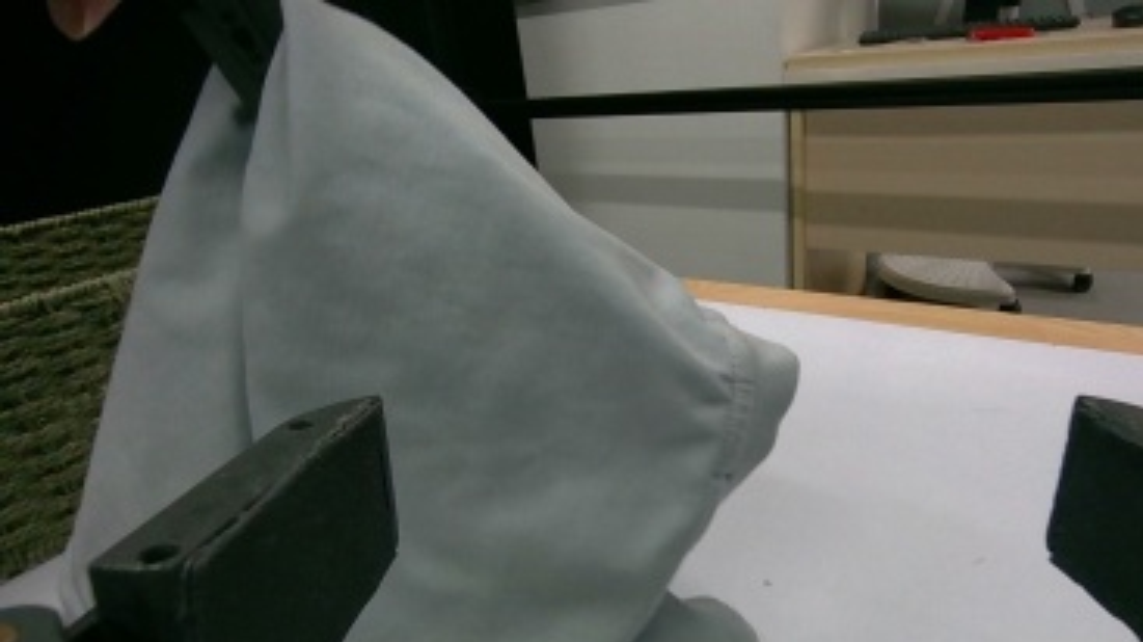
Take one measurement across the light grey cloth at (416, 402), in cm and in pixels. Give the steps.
Actual size ≈ 16.7 cm
Edges: (128, 326), (734, 487)
Size in pixels = √((734 - 128)² + (487 - 326)²) = 627 px
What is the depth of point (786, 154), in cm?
157.5
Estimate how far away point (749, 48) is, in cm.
150.9
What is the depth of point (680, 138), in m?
1.673
